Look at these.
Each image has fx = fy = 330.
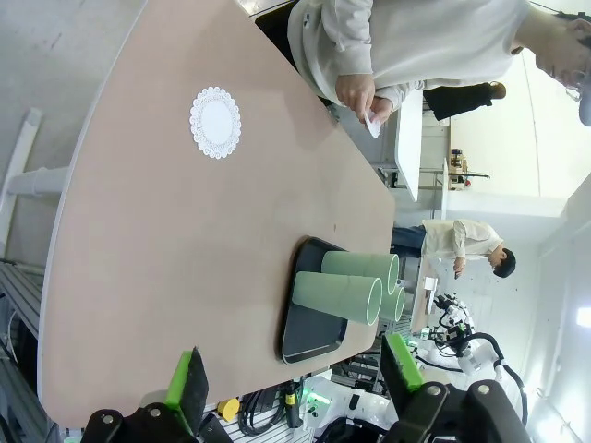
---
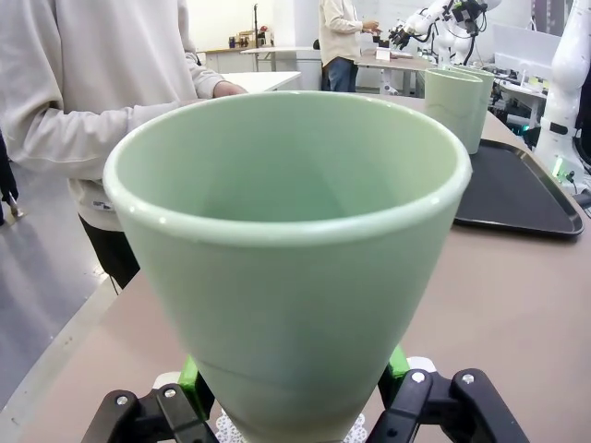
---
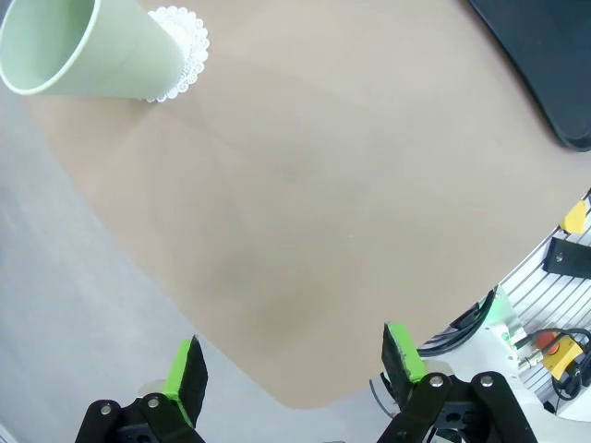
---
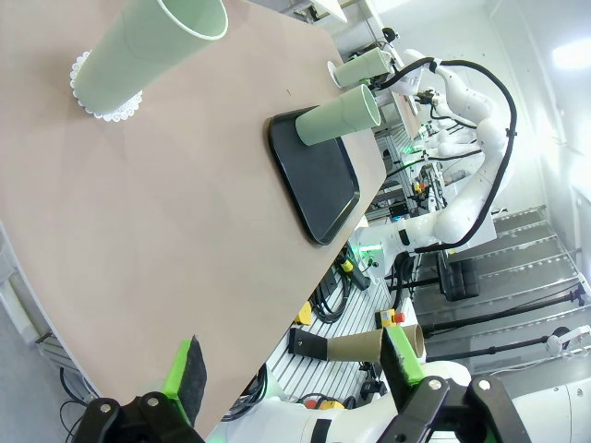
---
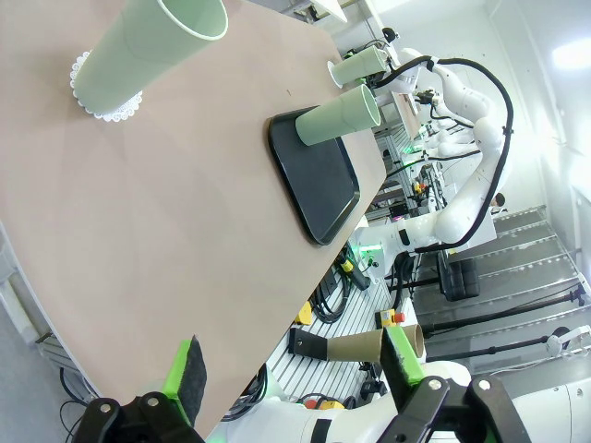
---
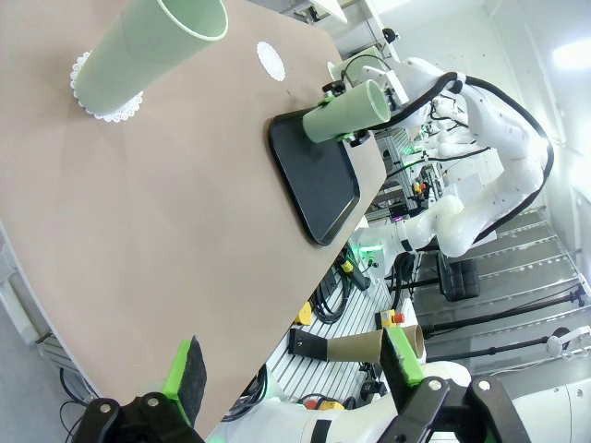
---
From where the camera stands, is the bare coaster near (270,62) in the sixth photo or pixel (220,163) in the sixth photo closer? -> It looks like pixel (220,163) in the sixth photo is nearer.
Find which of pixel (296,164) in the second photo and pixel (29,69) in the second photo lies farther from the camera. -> It would be pixel (29,69) in the second photo.
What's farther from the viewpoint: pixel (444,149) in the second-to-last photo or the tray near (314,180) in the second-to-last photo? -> I'd go with pixel (444,149) in the second-to-last photo.
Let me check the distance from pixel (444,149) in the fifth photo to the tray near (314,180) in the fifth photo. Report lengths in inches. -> roughly 93.5 inches
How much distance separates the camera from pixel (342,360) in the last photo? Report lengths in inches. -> 32.6 inches from the camera.
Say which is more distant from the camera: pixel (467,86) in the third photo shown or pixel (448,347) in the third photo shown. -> Pixel (448,347) in the third photo shown.
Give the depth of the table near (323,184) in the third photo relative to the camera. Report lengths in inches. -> Maybe 11.7 inches.
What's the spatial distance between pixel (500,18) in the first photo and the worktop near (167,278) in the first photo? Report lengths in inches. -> The distance is about 32.0 inches.
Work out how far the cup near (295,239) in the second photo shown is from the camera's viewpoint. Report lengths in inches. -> Somewhere near 1.8 inches.
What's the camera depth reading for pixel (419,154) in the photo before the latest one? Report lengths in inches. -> The depth is 109.3 inches.
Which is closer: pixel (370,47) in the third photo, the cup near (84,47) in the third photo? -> The cup near (84,47) in the third photo, by the look of it.
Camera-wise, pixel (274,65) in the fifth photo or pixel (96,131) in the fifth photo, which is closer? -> Closer: pixel (96,131) in the fifth photo
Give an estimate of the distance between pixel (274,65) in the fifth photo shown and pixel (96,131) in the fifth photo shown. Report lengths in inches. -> That's roughly 18.5 inches.
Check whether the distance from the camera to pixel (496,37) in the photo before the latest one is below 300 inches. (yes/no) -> Yes.
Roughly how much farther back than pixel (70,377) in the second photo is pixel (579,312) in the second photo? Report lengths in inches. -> About 1.3 inches.
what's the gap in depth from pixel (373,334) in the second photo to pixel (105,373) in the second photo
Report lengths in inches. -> Depth difference is 6.1 inches.
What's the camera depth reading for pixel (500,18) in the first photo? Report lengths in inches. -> It's about 21.3 inches away.
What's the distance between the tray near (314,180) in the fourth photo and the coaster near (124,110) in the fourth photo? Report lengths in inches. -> Roughly 16.8 inches in a straight line.
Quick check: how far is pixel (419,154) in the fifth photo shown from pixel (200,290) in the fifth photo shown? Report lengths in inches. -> The distance is about 109.2 inches.
